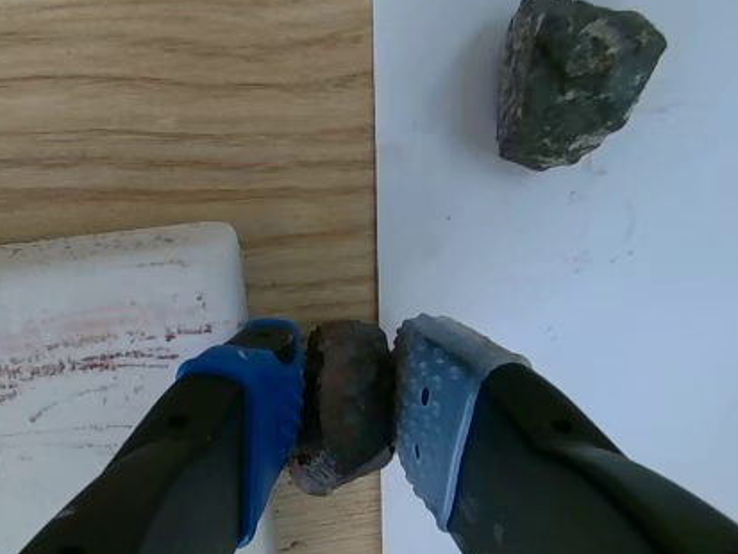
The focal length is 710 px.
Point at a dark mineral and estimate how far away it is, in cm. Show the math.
Pixel: (578, 61)
Edges: (552, 166), (595, 6)
Span in the image = √((595 − 552)² + (166 − 6)²) = 166 px
Physical span ≈ 2.1 cm
Distance from the camera = focal length × physical span / span in the image = 710 × 2.1 / 166 = 9.0 cm
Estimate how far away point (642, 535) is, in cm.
8.0
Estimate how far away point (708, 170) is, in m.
0.120
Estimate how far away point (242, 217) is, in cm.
11.4
